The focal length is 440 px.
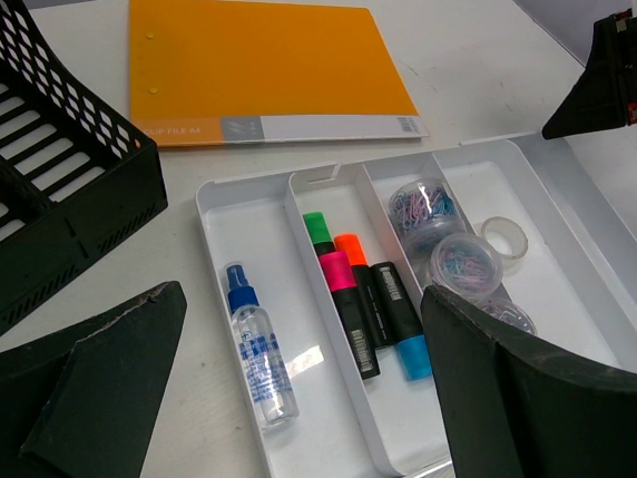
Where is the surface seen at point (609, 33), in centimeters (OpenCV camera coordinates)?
(26.0, -18.3, 38.9)

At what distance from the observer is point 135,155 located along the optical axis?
0.318 meters

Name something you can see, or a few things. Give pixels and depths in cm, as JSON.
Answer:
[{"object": "tape roll", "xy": [505, 237], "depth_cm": 45.5}, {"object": "spray bottle", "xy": [261, 358], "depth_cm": 32.3}]

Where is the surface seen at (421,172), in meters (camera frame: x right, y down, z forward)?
(0.111, -0.072, 0.473)

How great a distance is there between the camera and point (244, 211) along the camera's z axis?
412mm

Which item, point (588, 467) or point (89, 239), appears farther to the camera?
point (89, 239)

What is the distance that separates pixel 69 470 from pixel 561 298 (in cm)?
45.5

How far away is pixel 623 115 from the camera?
0.410 metres

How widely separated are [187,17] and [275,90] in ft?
0.505

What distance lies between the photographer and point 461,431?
0.109 meters

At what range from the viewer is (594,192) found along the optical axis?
468 millimetres

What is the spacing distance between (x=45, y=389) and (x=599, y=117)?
50.2 cm

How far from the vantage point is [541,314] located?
1.372 feet

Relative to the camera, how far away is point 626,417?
1.98 inches

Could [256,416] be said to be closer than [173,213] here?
Yes

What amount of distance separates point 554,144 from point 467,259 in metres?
0.224

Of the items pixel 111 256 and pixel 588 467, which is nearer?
pixel 588 467

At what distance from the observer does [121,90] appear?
1.491 feet
